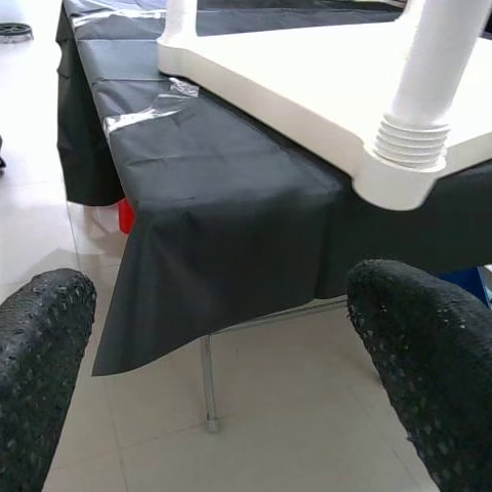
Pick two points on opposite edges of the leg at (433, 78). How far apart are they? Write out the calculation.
Actual size: about 3.5 cm
Edge pixels: (403, 68), (457, 86)
Apparent size = sqrt((457 - 403)^2 + (86 - 68)^2) = 57 px
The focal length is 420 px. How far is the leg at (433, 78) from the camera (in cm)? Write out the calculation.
Distance from the camera = focal length * actual size / apparent size = 420 * 3.5 / 57 = 25.8 cm
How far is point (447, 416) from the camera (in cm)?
6.8
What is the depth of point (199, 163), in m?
0.34
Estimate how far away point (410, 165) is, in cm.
28.8
